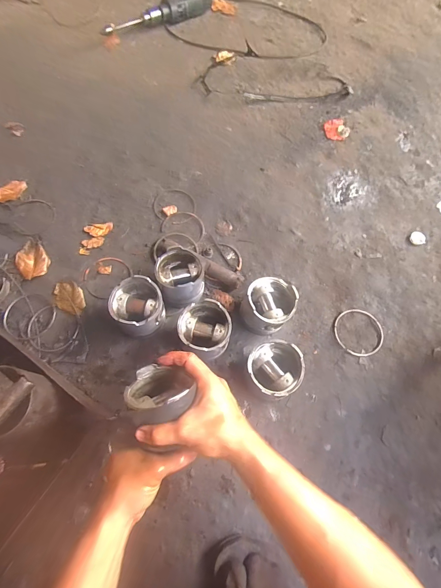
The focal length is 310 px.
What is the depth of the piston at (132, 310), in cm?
58.9
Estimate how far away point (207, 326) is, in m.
0.531
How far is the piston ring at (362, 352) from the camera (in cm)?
63.1
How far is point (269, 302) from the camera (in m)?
0.562
